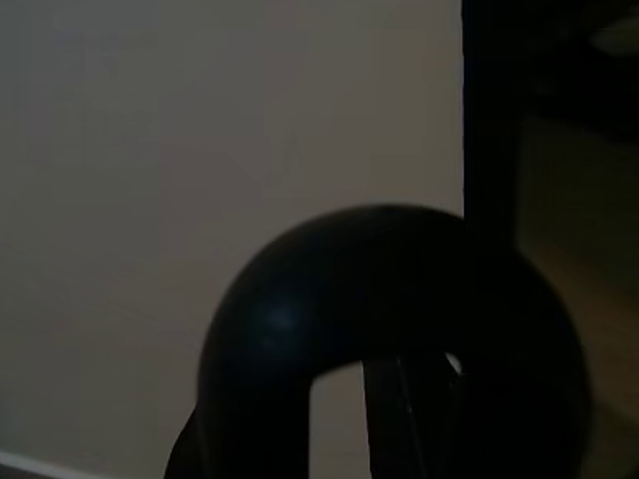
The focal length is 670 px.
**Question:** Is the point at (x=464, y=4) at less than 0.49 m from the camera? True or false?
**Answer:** True.

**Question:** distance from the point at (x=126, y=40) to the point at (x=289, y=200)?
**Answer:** Approx. 0.149 m.

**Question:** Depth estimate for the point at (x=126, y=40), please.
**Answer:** Approx. 0.414 m.

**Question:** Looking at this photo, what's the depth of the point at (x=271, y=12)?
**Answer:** Approx. 0.378 m.

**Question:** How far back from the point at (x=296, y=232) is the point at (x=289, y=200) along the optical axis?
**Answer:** Approx. 0.394 m.

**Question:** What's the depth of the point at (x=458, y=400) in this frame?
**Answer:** Approx. 0.066 m.

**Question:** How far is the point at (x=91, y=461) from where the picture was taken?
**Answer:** Approx. 0.743 m.

